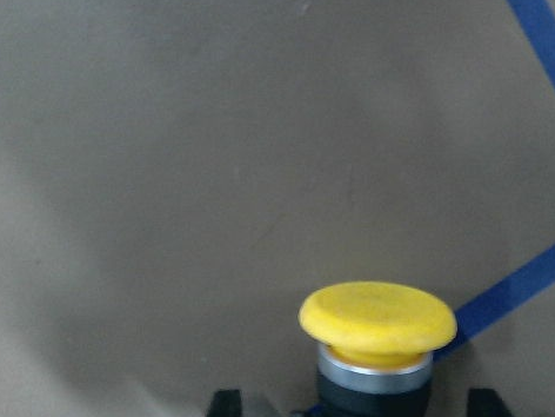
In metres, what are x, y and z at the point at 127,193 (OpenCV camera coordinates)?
(-0.041, -0.004, 0.152)

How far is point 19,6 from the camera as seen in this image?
0.477ft

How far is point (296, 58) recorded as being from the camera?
0.149 m

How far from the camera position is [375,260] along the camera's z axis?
15.6 cm

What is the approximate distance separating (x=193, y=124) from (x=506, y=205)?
0.093 metres

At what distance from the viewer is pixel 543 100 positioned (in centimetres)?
15.2

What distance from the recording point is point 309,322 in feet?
0.437

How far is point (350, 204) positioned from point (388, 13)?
5.4cm

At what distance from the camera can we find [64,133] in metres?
0.150

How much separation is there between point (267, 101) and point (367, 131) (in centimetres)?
2.9

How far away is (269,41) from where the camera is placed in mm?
148

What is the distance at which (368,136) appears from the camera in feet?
0.498

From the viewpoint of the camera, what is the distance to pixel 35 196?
0.151 meters

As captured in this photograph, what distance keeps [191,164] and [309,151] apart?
1.29 inches

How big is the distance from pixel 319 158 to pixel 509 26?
0.065 metres

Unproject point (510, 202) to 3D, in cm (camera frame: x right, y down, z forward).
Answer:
(6.8, -0.2, 15.5)

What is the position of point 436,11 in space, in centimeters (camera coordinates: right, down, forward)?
(4.4, -5.5, 14.8)

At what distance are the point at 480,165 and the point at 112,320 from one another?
0.113 metres
